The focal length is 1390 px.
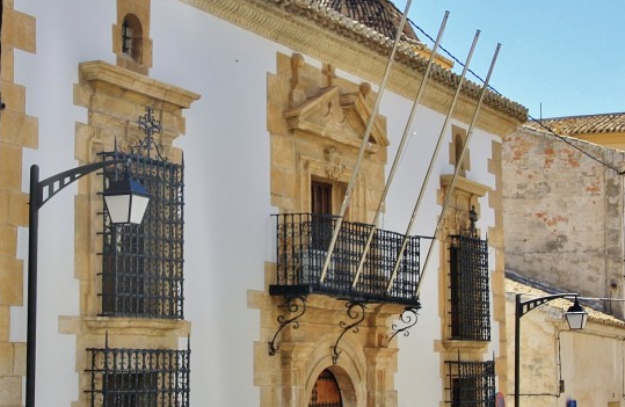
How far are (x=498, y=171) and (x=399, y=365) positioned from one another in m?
4.87

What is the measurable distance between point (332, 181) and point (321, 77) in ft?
4.06

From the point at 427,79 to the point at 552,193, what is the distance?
46.4 ft

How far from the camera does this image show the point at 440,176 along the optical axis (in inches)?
755

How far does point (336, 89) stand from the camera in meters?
16.2

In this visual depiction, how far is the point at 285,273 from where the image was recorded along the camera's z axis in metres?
15.1

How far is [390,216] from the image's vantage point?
57.9 feet

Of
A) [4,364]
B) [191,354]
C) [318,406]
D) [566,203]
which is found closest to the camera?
[4,364]

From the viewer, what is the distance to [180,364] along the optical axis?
13.1m

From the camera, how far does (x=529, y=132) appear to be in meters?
31.2

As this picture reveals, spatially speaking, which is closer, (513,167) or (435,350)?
(435,350)

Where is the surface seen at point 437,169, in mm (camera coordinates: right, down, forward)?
(1717, -463, 19195)

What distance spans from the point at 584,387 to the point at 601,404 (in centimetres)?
128

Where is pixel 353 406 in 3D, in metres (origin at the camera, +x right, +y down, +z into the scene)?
(0.48, 2.44, 16.78)

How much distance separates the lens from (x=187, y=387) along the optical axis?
1300 cm

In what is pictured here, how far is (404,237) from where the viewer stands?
16473mm

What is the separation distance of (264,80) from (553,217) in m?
16.6

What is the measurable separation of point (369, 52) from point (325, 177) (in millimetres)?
1888

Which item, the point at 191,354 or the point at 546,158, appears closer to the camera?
the point at 191,354

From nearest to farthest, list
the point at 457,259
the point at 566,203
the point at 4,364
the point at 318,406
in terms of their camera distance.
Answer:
the point at 4,364, the point at 318,406, the point at 457,259, the point at 566,203

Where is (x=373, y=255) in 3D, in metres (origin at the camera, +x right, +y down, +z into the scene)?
(0.73, 0.62, 16.54)

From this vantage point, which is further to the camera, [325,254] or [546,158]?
[546,158]

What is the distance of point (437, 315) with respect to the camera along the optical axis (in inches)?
743
